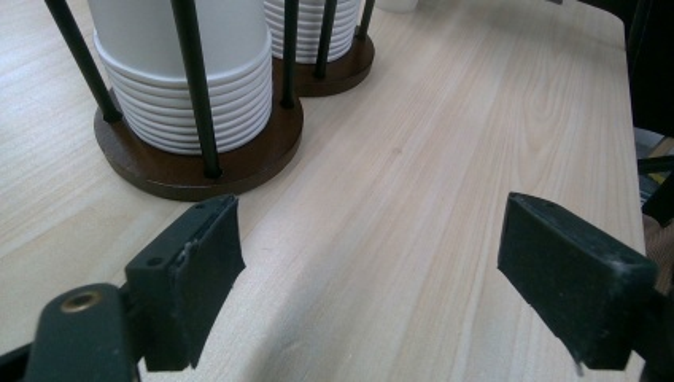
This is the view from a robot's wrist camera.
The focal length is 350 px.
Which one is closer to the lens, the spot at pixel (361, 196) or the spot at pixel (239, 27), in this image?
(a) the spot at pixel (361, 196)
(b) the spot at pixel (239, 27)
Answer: (b) the spot at pixel (239, 27)
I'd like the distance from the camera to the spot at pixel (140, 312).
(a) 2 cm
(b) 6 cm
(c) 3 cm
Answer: (b) 6 cm
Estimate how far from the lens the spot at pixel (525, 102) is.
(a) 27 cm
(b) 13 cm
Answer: (a) 27 cm
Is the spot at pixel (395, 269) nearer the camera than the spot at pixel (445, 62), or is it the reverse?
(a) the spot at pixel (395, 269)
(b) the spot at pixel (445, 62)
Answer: (a) the spot at pixel (395, 269)
